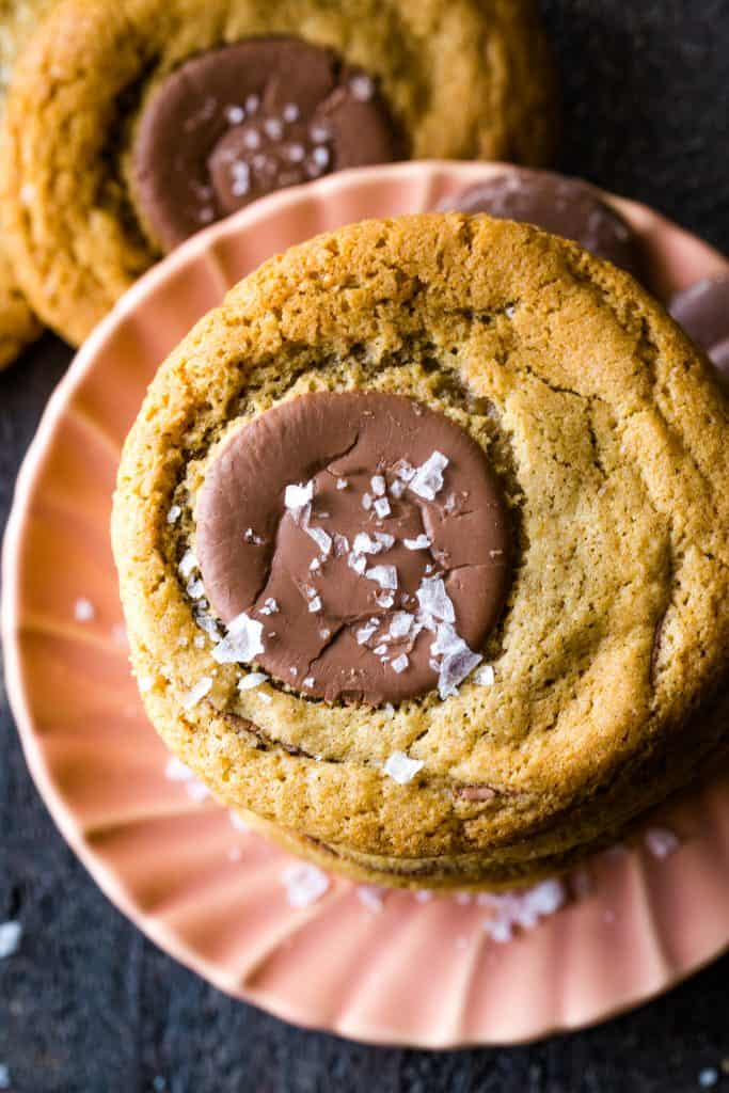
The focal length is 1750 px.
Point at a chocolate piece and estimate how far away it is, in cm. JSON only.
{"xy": [355, 544], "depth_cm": 16.9}
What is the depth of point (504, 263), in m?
0.17
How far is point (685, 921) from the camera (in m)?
0.20
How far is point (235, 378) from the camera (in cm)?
17.2
